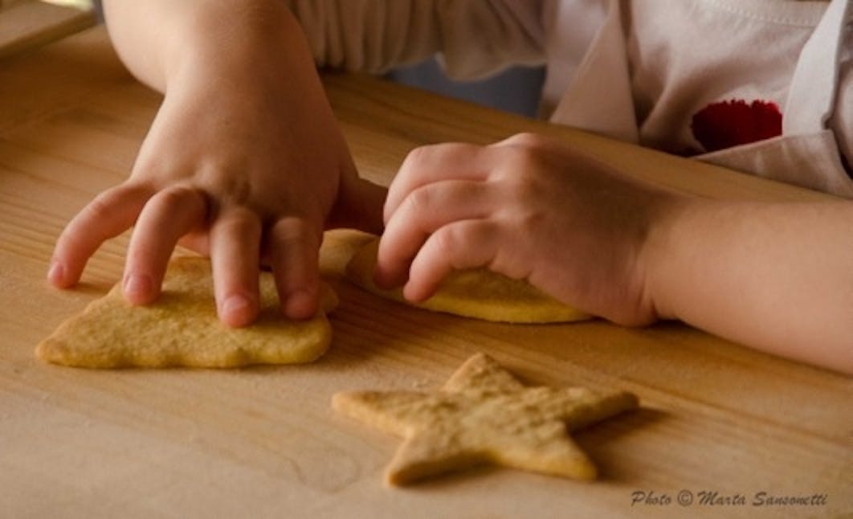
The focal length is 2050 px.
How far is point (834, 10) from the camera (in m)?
0.736
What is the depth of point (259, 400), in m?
0.570
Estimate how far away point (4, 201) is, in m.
0.670
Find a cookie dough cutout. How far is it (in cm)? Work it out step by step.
Position in the image: (485, 422)
Opposite edges: (332, 405), (634, 407)
Size in the image = sqrt((634 - 332)^2 + (407 - 405)^2) = 302 px
Real size ≈ 8.2 cm
Depth = focal length * real size / size in the image = 2050 * 8.2 / 302 = 55.7 cm
